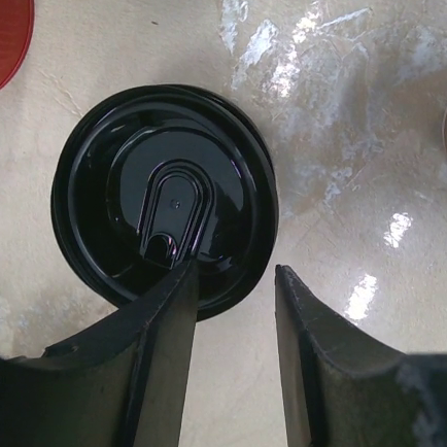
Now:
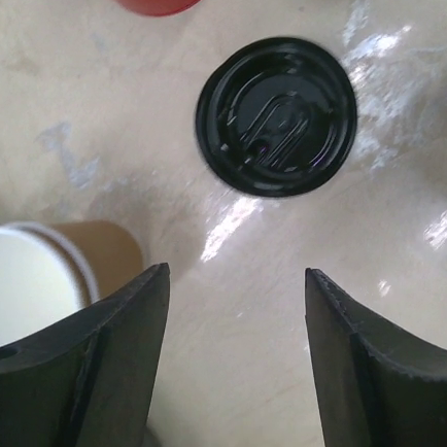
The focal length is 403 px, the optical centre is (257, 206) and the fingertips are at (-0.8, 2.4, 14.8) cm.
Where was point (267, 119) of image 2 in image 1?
[156, 203]
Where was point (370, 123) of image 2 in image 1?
[303, 143]
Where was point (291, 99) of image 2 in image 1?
[177, 165]
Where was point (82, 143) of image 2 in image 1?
out of view
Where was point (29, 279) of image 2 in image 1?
out of view
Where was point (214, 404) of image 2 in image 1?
out of view
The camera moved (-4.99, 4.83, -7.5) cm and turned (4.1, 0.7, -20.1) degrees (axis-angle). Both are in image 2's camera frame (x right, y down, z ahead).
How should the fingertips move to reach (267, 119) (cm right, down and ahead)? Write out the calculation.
Match in image 1: (156, 203)
Lens distortion: small
With the camera's turn undone = (156, 203) rotated by (-4.1, -0.7, 20.1) degrees = (153, 196)
Disparity in x = 153 - 267 = -114 px
Pixels from centre = 153 - 257 = -104 px
Depth = (focal length * move right - pixels from centre * move ahead) / disparity = (403 * (-4.99) - (-104) * (-7.5)) / (-114) = (-2010.97 - 780) / (-114) = -2790.97 / (-114) = 24.5 cm
Right of the camera = (x - centre x) * depth / focal length = (267 - 257) * 24.5 / 403 = 0.6 cm
Down from the camera = (y - centre y) * depth / focal length = (119 - 206) * 24.5 / 403 = -5.3 cm
From the fingertips = (right, down, depth) - fingertips = (0.6, -5.3, 24.5) - (-0.8, 2.4, 14.8) = (1.4, -7.7, 9.7) cm
Between the fingers? no
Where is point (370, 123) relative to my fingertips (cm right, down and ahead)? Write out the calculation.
Match in image 1: (303, 143)
Lens distortion: small
With the camera's turn undone = (303, 143) rotated by (-4.1, -0.7, 20.1) degrees = (312, 190)
Disparity in y = 190 - 123 = 67 px
Pixels from centre = 190 - 206 = -16 px
Depth = (focal length * move down - pixels from centre * move ahead) / disparity = (403 * 4.83 - (-16) * (-7.5)) / 67 = (1946.49 - 120) / 67 = 1826.49 / 67 = 27.3 cm
Right of the camera = (x - centre x) * depth / focal length = (370 - 257) * 27.3 / 403 = 7.7 cm
Down from the camera = (y - centre y) * depth / focal length = (123 - 206) * 27.3 / 403 = -5.6 cm
From the fingertips = (right, down, depth) - fingertips = (7.7, -5.6, 27.3) - (-0.8, 2.4, 14.8) = (8.5, -8.0, 12.5) cm
Between the fingers? no
